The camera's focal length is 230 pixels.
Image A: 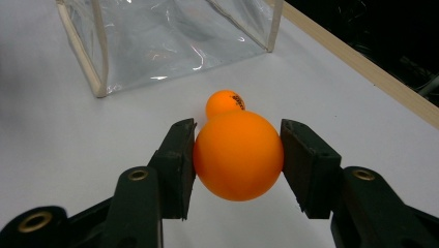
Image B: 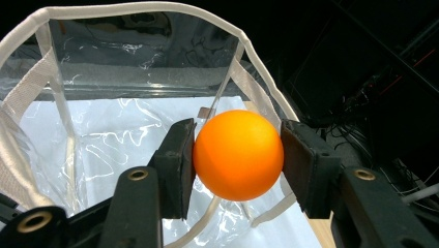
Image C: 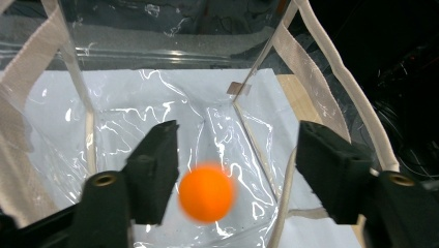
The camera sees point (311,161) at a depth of 89 mm.
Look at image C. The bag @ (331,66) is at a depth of 186 mm.
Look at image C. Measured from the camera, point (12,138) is 99 mm away.
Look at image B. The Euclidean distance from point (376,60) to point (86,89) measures 1378 mm.
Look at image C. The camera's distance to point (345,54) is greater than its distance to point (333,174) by 1228 mm.
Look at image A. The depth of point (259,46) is 341 mm.
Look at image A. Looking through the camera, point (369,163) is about 235 mm away.
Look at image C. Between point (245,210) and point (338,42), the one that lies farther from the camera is point (338,42).
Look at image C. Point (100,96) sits 326 mm from the camera.
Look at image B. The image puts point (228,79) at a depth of 337 mm.
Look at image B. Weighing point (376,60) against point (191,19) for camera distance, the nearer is point (191,19).
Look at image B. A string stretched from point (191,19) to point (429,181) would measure 1791 mm.
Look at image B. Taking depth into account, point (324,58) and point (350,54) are 132 mm apart.
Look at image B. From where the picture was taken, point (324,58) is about 1306 mm away.
